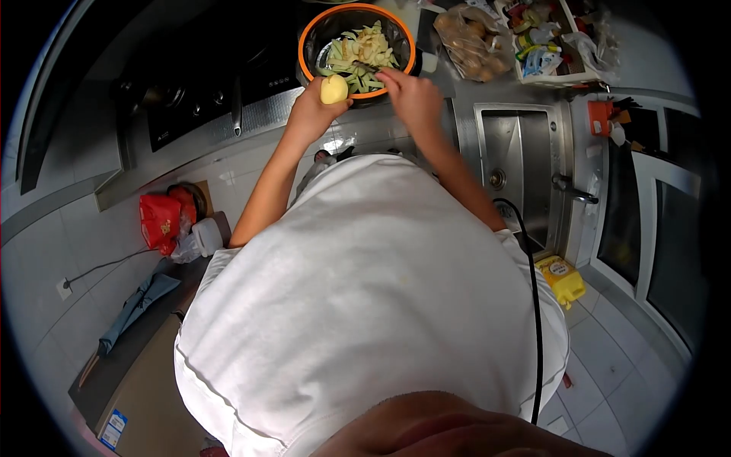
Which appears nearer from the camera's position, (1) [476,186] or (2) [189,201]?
(1) [476,186]

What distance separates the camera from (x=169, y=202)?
1.17m

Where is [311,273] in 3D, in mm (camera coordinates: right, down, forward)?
(-47, 51, 233)

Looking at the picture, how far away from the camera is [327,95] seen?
0.35 m

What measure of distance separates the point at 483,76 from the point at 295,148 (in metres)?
0.67

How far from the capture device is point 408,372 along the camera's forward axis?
0.15 m

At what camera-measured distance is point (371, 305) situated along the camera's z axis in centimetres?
20.6

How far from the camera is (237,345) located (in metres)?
0.18

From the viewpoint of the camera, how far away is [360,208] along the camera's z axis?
30.3 centimetres

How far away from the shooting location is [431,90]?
32.8cm

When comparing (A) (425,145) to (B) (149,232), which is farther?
(B) (149,232)

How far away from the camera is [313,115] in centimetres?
33.6

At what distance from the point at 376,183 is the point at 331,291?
0.20 m

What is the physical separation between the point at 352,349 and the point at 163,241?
154.5 cm

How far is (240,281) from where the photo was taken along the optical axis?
0.750ft

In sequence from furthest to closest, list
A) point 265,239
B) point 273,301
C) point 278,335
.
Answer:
point 265,239
point 273,301
point 278,335

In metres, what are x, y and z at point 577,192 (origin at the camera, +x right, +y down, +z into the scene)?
(0.971, -0.139, 0.681)

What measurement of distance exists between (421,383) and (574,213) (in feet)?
3.52

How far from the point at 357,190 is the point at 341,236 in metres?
0.11

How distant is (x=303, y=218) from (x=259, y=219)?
4.96 inches

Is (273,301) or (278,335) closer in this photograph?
(278,335)

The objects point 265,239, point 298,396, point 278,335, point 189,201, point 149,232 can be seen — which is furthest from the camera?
point 189,201

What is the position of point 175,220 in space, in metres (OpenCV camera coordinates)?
(-1.175, -0.024, 1.188)
